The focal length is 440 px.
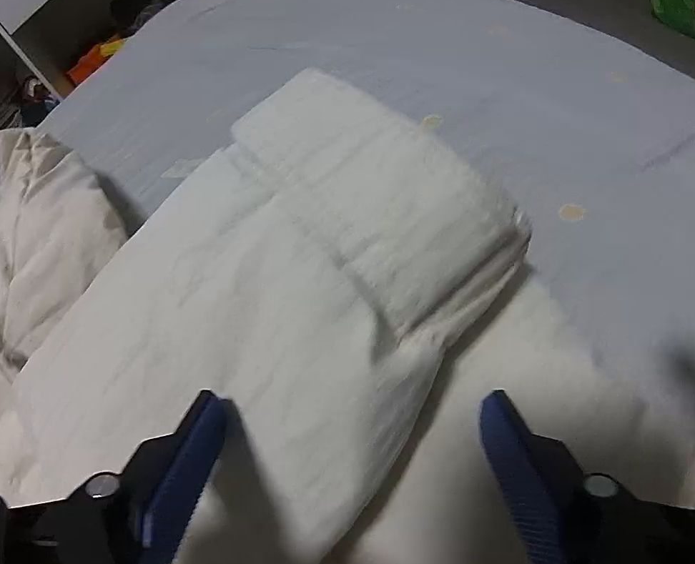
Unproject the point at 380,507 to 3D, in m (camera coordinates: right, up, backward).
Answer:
(0.009, -0.065, -0.116)

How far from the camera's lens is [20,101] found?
1.179 meters

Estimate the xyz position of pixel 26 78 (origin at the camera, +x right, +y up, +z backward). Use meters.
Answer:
(-1.142, 0.728, -1.139)

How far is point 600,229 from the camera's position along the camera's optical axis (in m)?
0.179

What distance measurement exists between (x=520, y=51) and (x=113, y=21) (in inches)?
66.10

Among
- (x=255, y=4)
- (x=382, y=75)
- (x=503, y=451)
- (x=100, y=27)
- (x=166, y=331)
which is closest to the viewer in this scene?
(x=503, y=451)

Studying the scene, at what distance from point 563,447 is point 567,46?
0.286m

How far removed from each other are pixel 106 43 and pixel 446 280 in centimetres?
147.6

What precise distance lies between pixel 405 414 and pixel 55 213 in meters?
0.252

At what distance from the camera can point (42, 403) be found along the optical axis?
0.432 feet

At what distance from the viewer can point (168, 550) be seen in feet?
0.222

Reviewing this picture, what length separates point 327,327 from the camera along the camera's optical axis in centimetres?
10.4

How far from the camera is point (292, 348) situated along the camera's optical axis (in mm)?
106

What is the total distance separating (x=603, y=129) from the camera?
20.5 cm

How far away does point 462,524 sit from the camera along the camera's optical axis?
0.345 ft

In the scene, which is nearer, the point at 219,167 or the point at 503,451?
the point at 503,451

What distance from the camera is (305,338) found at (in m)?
0.105

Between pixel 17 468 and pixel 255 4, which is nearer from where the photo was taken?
pixel 17 468

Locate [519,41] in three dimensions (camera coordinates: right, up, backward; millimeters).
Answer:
(124, 176, -270)

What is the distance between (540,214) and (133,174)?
13.35 inches

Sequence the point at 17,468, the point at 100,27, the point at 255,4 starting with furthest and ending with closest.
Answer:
the point at 100,27
the point at 255,4
the point at 17,468

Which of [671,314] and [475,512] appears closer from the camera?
[475,512]

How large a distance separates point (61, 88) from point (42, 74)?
9.8cm
